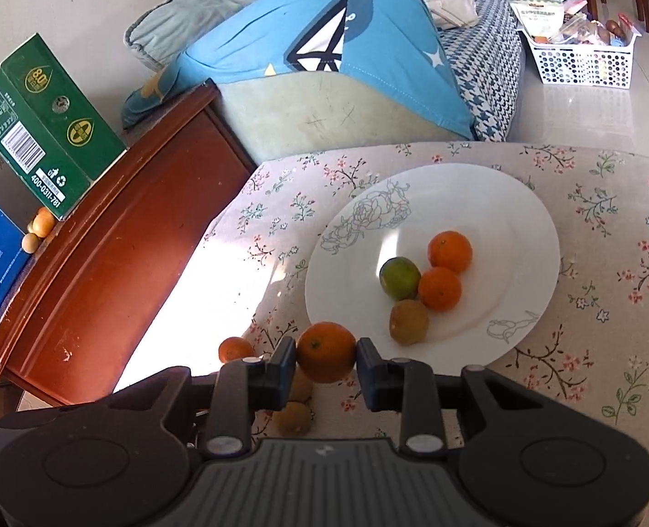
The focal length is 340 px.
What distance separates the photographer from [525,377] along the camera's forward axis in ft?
0.580

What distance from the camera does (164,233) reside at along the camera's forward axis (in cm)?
41.3

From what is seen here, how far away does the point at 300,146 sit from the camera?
0.451 m

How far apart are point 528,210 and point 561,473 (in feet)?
0.771

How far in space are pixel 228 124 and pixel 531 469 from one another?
532 millimetres

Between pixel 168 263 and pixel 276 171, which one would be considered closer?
pixel 168 263

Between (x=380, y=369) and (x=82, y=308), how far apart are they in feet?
1.255

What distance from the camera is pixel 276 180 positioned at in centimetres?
45.1

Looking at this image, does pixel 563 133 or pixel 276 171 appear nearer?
pixel 276 171

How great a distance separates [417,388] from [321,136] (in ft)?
1.288

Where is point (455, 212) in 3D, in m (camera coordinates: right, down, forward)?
(0.112, -0.044, 0.274)

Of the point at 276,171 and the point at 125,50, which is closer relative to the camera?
the point at 276,171

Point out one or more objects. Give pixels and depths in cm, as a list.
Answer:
- kiwi (408, 322): 21.1 cm

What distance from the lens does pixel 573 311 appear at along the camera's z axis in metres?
0.182

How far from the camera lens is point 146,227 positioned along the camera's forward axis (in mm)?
389

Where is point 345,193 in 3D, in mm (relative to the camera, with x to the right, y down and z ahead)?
(23, -76, 365)

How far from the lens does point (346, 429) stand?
0.211m

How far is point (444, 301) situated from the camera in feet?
0.695
